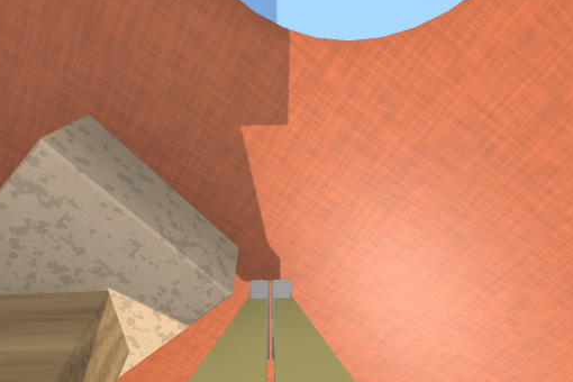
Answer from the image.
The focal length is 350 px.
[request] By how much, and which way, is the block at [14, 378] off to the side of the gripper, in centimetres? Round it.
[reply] Left 6 centimetres
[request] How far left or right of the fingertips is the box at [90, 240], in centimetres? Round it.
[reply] Left 5 centimetres
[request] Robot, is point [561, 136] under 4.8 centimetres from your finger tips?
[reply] No
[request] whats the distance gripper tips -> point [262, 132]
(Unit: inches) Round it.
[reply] About 2 inches
